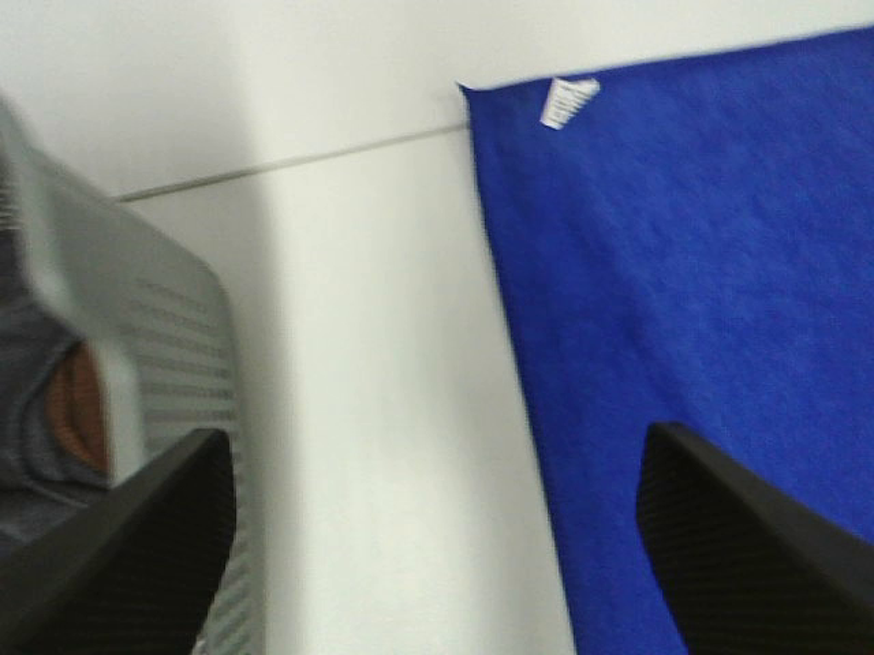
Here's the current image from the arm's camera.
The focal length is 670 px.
Distance from the claw tips to the royal-blue towel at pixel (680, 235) is estimated at 0.30 m.
Relative to the jaws and in their own frame, the small white tag is 0.08 m right, 0.04 m up and 0.31 m forward.
Compared with the jaws, the brown cloth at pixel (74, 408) is off to the left.
The axial distance from the jaws to the brown cloth is 0.19 m.
